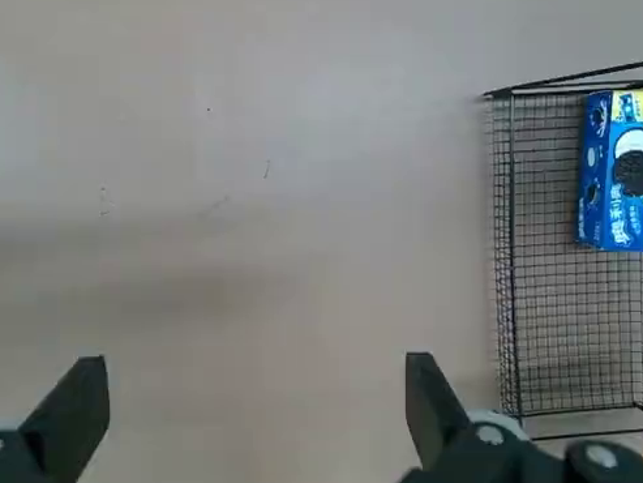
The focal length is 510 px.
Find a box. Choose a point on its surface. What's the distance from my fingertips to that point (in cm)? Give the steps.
Where the fingertips would meet: pixel (261, 358), depth ≈ 15.6 cm
Box: pixel (618, 208), depth ≈ 54.1 cm
Forward = object depth - fingertip depth = 54.1 - 15.6 = 38.5 cm
Right of the fingertips ≈ 36.5 cm
Down from the fingertips ≈ -2.5 cm
Straight-line distance = sqrt(forward^2 + right^2 + down^2) = sqrt(38.5^2 + 36.5^2 + (-2.5)^2) = 53.1 cm
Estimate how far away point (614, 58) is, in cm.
59.1
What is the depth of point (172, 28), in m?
0.58
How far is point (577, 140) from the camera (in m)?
0.60
